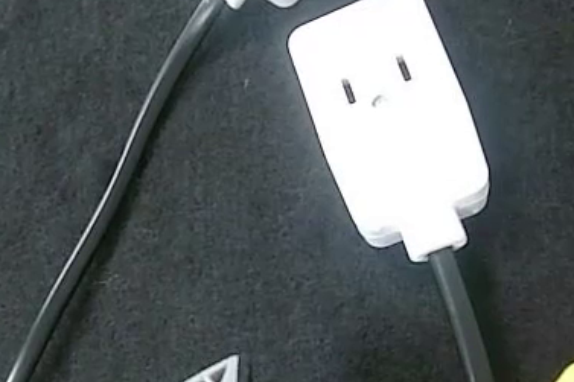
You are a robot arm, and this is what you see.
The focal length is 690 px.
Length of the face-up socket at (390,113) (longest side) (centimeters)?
6 cm, roughly.
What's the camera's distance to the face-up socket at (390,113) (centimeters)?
The depth is 14 cm.
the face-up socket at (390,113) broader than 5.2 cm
no
